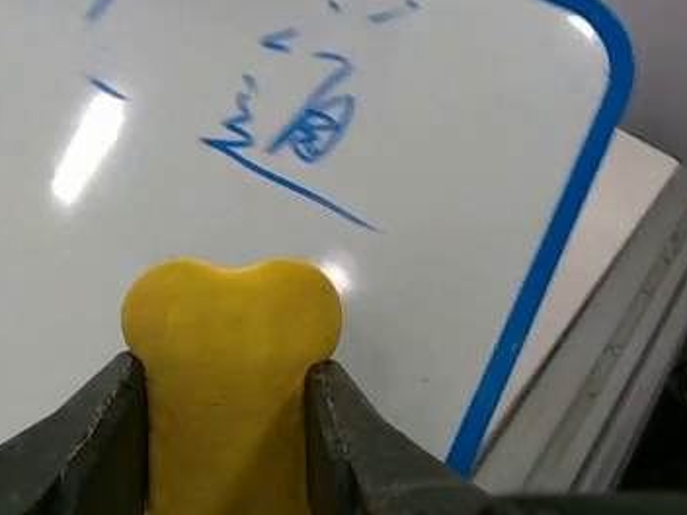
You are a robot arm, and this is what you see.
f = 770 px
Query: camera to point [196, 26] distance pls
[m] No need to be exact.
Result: Approximately 0.19 m.
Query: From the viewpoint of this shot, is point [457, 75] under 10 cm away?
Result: No.
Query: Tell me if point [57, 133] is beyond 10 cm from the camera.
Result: Yes.
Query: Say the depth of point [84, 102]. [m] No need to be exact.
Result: Approximately 0.18 m.
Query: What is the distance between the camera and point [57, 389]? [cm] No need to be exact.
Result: Approximately 17 cm.
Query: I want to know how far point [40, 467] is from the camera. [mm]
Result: Approximately 87 mm.
